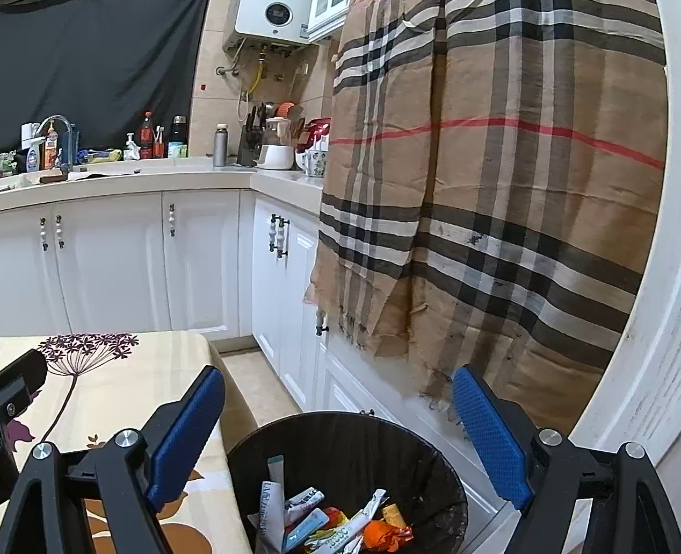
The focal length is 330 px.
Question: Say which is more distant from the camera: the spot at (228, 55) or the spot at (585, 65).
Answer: The spot at (228, 55) is deeper.

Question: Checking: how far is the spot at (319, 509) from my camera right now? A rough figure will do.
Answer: Approximately 0.38 m.

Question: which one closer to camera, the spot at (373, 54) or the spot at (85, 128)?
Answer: The spot at (373, 54) is the nearer one.

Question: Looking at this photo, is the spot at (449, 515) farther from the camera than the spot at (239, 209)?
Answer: No.

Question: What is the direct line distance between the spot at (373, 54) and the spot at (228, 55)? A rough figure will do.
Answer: Best guess: 1.36 m.

